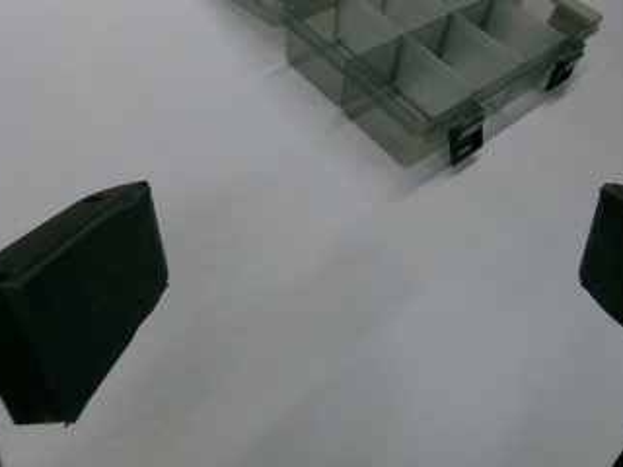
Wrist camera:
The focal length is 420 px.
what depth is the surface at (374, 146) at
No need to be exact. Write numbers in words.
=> twenty-seven centimetres
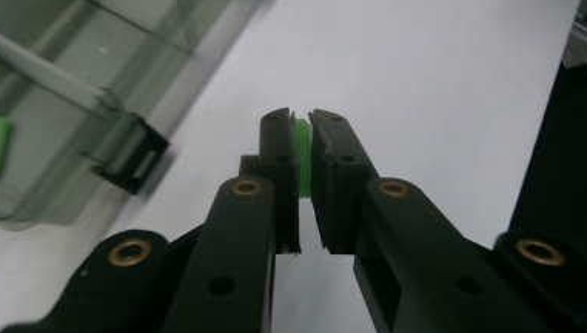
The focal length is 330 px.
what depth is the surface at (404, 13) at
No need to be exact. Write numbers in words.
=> nineteen centimetres
